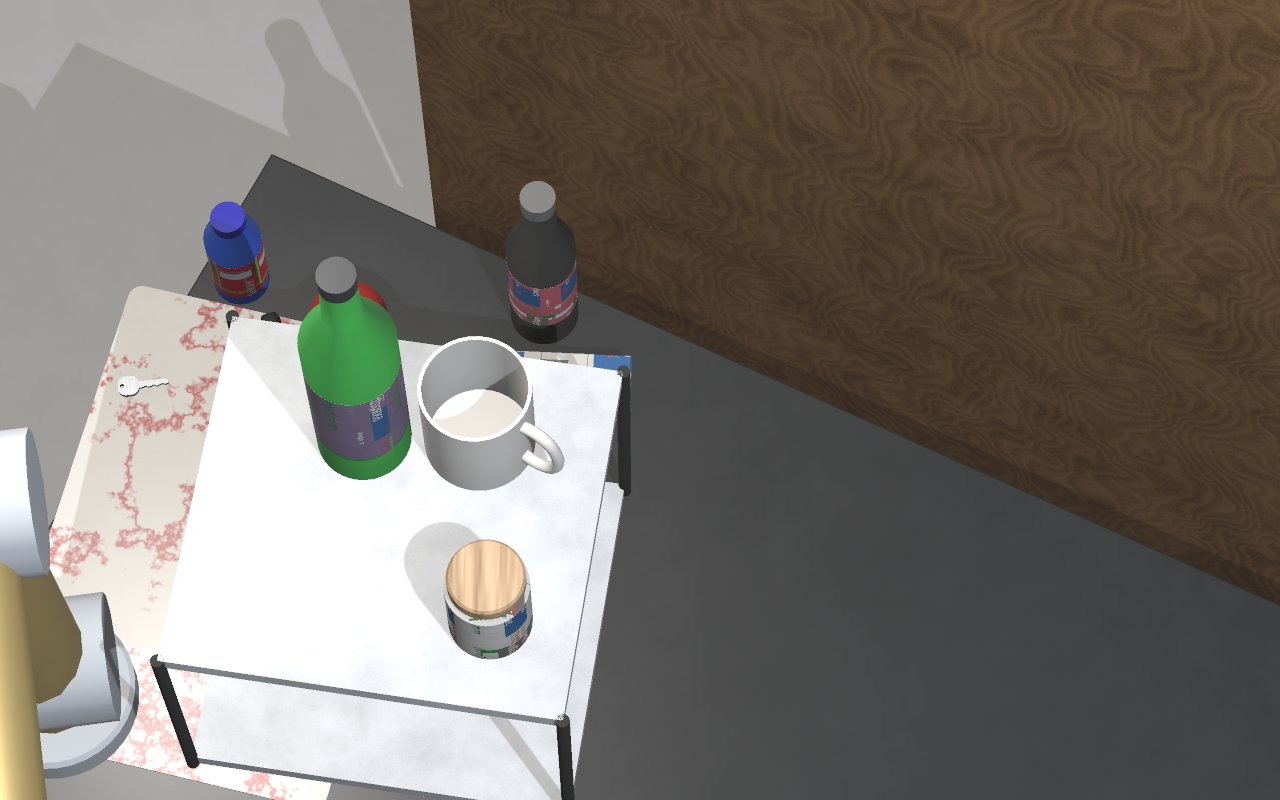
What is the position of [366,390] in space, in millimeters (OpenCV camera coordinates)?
(-207, -7, 2843)

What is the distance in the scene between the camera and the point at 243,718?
317.4cm

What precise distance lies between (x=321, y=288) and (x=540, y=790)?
0.600 metres

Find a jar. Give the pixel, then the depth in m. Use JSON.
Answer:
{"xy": [488, 599], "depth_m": 2.850}

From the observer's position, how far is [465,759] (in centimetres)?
315.9

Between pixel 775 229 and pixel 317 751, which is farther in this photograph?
pixel 775 229

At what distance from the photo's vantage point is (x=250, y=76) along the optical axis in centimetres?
429.6

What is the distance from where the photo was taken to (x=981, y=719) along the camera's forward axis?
10.464 ft

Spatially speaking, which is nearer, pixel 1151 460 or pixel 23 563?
pixel 23 563

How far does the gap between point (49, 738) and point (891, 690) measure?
71.1 cm

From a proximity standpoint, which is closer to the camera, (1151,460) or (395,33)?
(1151,460)

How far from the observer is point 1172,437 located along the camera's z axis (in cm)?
369.6

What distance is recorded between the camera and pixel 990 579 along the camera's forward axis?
10.629 feet

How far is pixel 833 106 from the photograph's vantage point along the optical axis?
3424 millimetres

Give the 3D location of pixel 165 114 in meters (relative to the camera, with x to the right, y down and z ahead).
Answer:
(-0.540, -0.325, 4.277)

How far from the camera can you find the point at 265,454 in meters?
3.008

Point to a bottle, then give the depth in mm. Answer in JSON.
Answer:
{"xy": [353, 377], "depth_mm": 2823}

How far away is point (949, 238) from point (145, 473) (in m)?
0.801

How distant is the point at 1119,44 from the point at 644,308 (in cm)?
103.0
